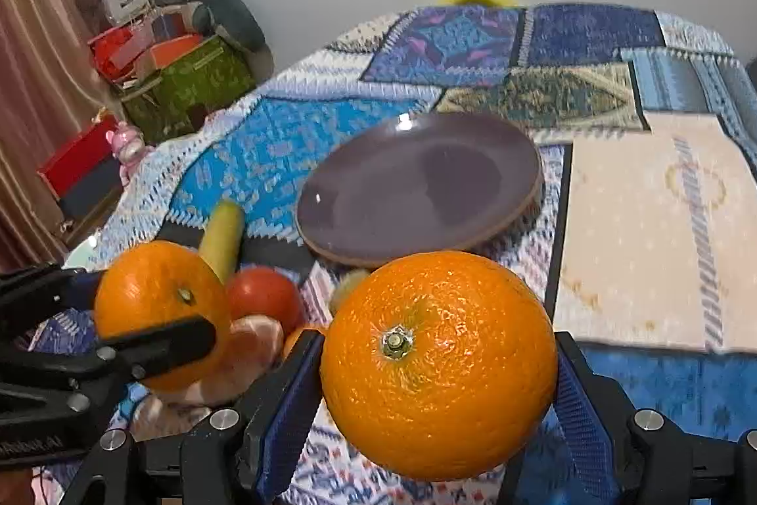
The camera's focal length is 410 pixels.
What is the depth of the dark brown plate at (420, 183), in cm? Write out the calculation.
Physical size ≈ 19.6 cm
Opposite edges: (297, 208), (540, 161)
Size in the image = √((540 - 297)² + (208 - 161)²) = 248 px
Distance from the camera = focal length × physical size / size in the image = 410 × 19.6 / 248 = 32.4 cm
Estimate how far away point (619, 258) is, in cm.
24.6
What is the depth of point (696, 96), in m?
0.380
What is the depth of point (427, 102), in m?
0.484
